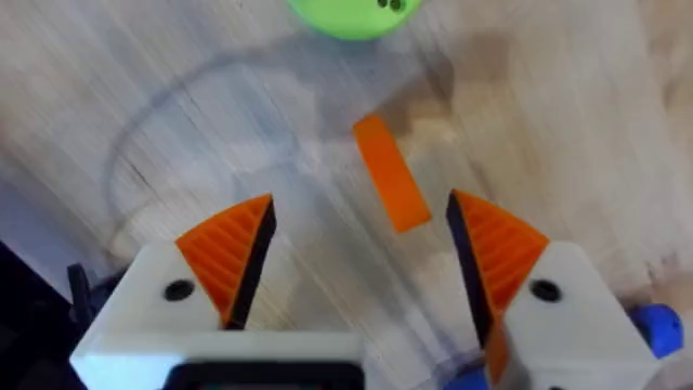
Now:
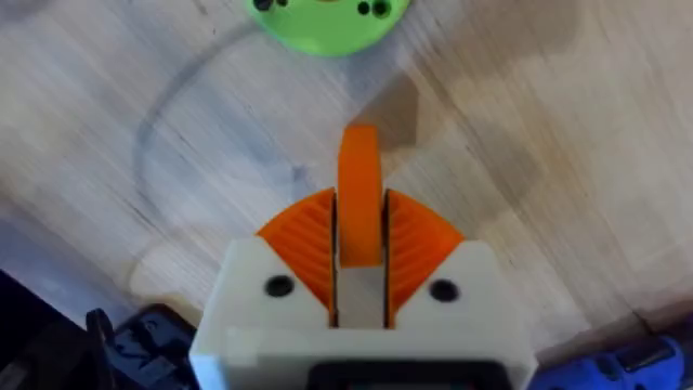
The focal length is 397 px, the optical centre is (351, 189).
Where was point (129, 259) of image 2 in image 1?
[117, 217]
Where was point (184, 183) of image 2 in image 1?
[188, 146]
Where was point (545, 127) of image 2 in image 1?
[521, 130]
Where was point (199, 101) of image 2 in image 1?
[216, 67]
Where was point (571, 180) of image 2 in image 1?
[538, 180]
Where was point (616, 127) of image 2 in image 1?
[579, 136]
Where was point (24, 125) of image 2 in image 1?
[33, 69]
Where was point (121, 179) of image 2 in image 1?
[125, 135]
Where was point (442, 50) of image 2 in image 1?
[442, 50]
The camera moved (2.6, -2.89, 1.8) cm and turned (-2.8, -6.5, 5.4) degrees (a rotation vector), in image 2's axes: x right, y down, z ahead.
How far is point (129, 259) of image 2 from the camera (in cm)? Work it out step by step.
Match in image 1: (117, 217)
Lens distortion: small
Without the rotation = (117, 217) rotated by (2.8, 6.5, -5.4) degrees = (177, 215)
Parallax in x = 177 - 129 = 48 px
Pixels from centre = 177 - 351 = -174 px
Depth = (focal length · move right - pixels from centre · move ahead) / parallax = (397 · 2.6 - (-174) · 1.8) / 48 = (1032.2 - (-313.2)) / 48 = 1345.4 / 48 = 28.0 cm
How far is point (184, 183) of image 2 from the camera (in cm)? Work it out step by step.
Match in image 1: (188, 146)
Lens distortion: small
Without the rotation = (188, 146) rotated by (2.8, 6.5, -5.4) degrees = (234, 141)
Parallax in x = 234 - 184 = 50 px
Pixels from centre = 234 - 351 = -117 px
Depth = (focal length · move right - pixels from centre · move ahead) / parallax = (397 · 2.6 - (-117) · 1.8) / 50 = (1032.2 - (-210.6)) / 50 = 1242.8 / 50 = 24.9 cm
